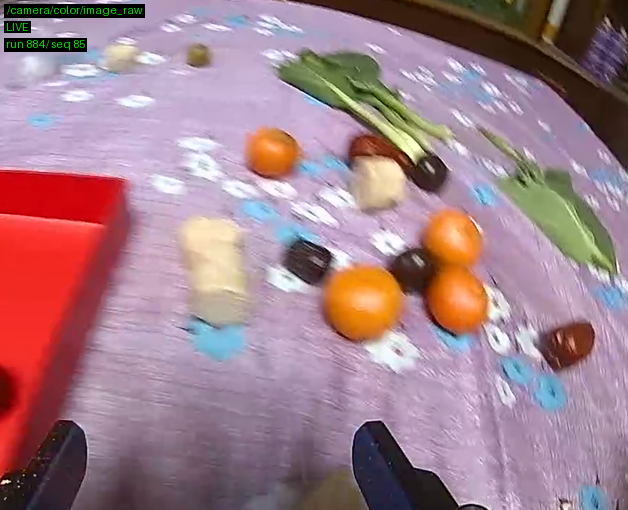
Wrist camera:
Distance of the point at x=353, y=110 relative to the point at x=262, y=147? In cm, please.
13.0
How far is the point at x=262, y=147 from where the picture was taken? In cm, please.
26.8
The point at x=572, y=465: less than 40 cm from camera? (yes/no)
yes
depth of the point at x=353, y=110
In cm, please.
36.3
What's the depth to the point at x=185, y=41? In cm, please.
44.2
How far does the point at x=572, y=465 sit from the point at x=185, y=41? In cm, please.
51.2
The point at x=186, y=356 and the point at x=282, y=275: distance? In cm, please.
6.8
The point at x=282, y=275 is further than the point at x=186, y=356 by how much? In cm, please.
4.6
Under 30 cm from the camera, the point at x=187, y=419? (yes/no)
yes
